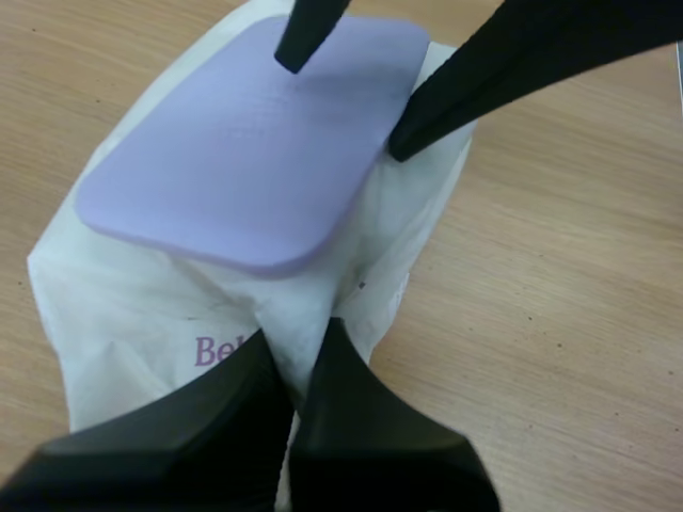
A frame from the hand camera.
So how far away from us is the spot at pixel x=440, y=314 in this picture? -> 18.5 centimeters
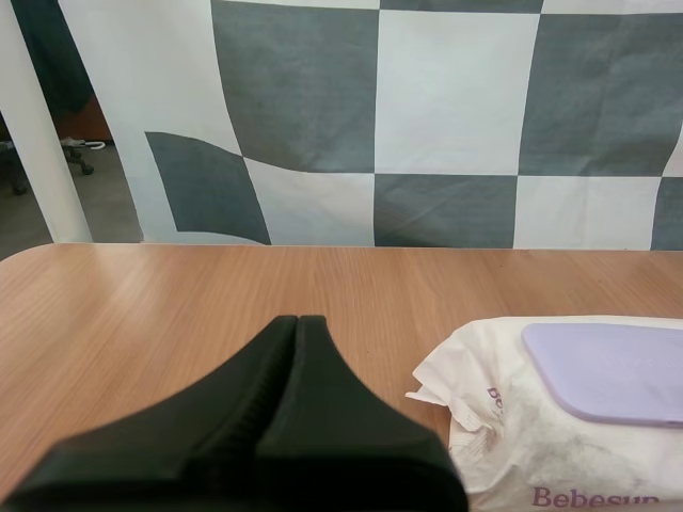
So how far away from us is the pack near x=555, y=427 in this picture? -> 17.9 centimeters
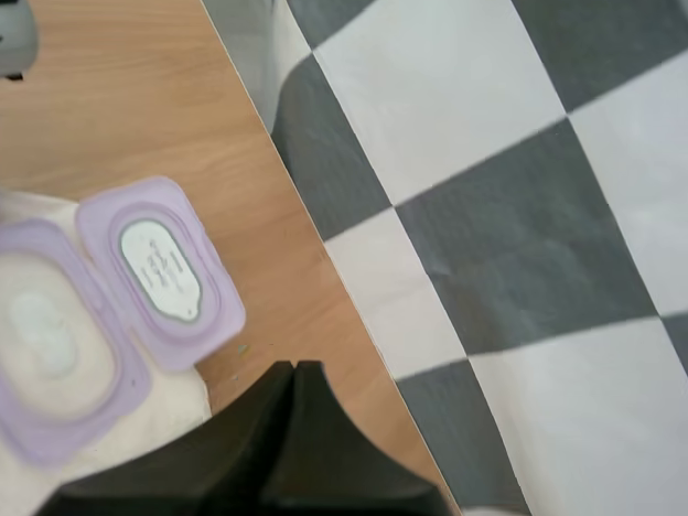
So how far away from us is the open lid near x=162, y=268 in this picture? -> 25.3 centimeters
